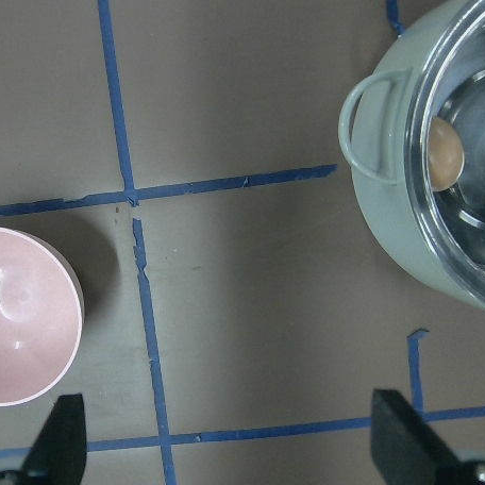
Give the end-effector-frame move to the egg near (445, 147), all three parts. I need it in mm.

right by 173 / up by 97 / forward by 203

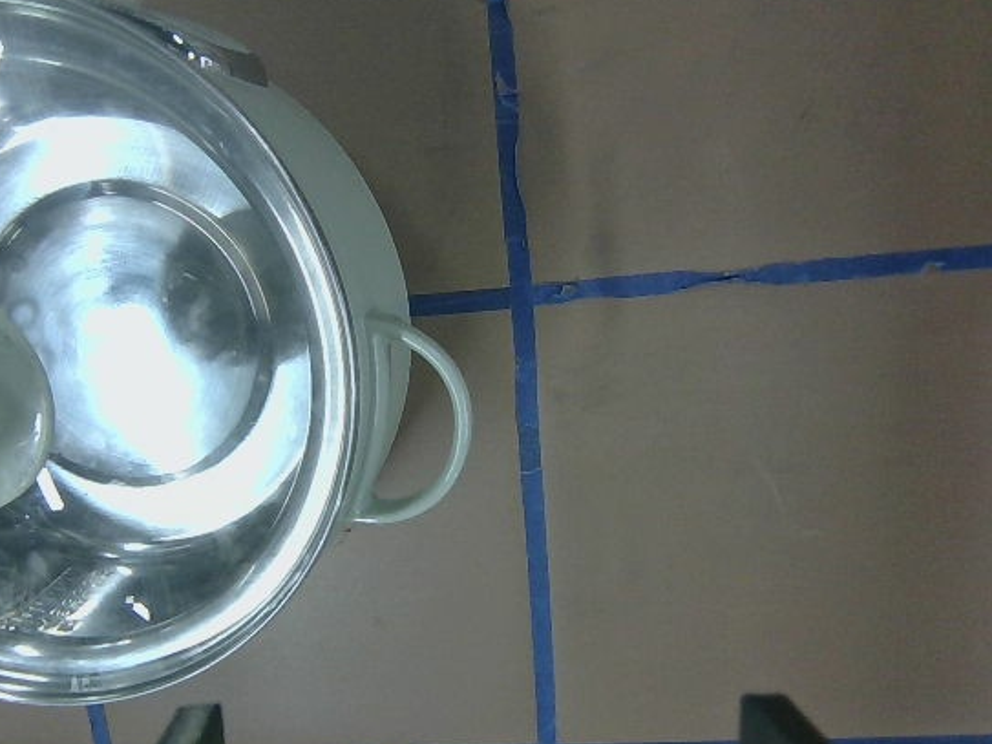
Give the end-effector-frame move to the lid near (30, 156), all three parts. I need it in mm.

left by 159 / up by 140 / forward by 177

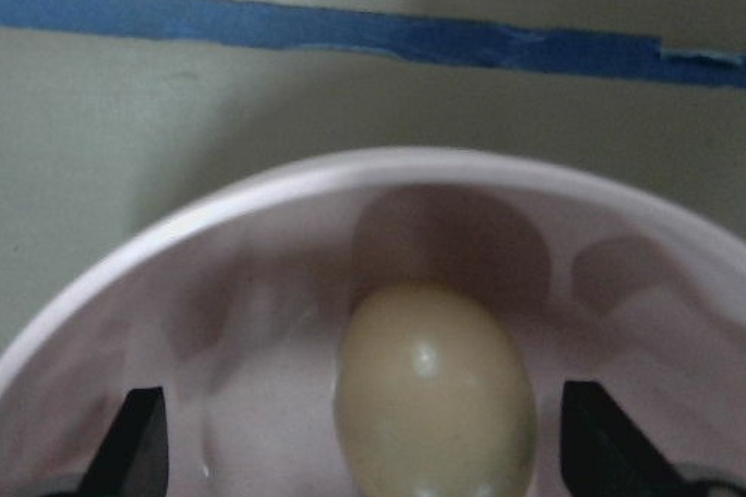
Give the end-effector-frame move to the egg near (433, 391), all three parts. I need it in mm.

right by 13 / up by 14 / back by 22

